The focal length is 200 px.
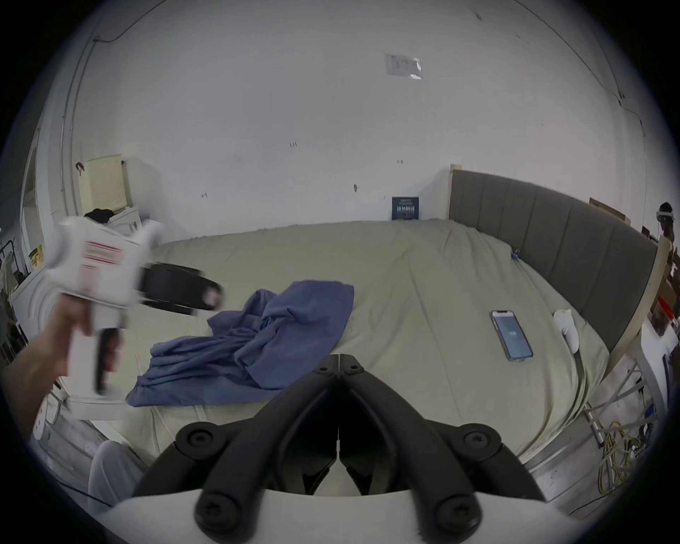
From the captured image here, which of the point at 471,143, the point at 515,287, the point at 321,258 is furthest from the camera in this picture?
the point at 471,143

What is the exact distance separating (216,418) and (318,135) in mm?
1252

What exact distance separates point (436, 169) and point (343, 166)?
0.58 m

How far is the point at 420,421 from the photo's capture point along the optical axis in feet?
0.17

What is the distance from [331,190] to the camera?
3.706ft

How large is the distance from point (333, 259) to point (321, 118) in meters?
0.85

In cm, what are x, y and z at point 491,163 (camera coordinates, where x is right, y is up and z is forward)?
(105.1, 75.3, 100.5)

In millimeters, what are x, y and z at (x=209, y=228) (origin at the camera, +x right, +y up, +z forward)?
(-912, 302, 1201)

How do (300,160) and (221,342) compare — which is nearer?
(221,342)

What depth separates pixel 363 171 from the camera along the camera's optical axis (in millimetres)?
1079

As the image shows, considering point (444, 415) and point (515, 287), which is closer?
point (444, 415)

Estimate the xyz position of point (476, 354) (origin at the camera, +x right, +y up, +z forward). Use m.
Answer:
(0.266, -0.161, 0.315)

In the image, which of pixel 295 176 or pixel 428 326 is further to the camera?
pixel 295 176

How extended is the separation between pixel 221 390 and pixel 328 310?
267 millimetres

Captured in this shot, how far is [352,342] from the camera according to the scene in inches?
14.78

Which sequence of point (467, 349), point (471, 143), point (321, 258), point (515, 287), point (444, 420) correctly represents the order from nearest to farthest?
1. point (444, 420)
2. point (467, 349)
3. point (515, 287)
4. point (321, 258)
5. point (471, 143)

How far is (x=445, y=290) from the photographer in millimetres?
490

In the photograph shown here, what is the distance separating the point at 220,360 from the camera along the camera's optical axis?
317 millimetres

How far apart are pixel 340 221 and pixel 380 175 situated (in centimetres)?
37.8

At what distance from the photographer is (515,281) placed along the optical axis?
47.1 centimetres

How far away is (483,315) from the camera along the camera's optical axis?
0.40 meters

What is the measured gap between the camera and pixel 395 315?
17.01 inches

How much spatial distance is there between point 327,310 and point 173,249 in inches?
45.31
